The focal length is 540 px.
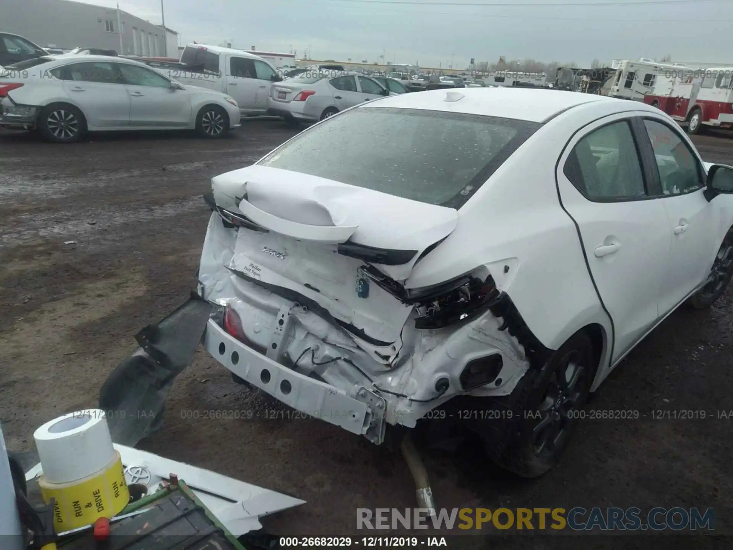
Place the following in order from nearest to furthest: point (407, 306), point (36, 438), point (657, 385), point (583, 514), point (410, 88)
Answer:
point (36, 438)
point (407, 306)
point (583, 514)
point (657, 385)
point (410, 88)

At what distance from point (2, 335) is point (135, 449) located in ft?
6.64

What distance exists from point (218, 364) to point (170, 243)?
2494 mm

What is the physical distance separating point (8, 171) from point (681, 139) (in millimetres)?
8567

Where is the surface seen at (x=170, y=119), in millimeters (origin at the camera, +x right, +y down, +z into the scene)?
(-4014, -3192, 11172)

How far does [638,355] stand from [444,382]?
8.13 feet

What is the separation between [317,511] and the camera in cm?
246

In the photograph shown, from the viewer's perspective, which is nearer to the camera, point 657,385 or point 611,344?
point 611,344

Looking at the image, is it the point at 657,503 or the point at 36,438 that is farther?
the point at 657,503

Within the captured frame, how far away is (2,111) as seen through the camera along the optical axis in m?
9.21

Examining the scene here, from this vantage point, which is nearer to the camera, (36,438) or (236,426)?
(36,438)

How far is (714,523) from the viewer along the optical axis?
248 cm

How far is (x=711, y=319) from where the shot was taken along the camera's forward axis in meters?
4.52

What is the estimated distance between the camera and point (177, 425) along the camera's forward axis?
9.77ft

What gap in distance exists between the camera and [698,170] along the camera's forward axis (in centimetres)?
372

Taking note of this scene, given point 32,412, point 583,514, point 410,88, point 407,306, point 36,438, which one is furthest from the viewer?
point 410,88

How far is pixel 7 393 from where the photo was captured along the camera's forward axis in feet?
10.2

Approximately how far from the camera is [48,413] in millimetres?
2957

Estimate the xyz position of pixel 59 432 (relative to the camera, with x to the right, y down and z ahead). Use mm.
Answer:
(-979, 503, 1738)

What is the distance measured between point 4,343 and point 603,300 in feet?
12.1

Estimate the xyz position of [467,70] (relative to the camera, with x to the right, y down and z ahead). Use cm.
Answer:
(1262, -2551, 6781)

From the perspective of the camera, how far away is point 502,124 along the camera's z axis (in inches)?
105

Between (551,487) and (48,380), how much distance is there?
9.48 ft
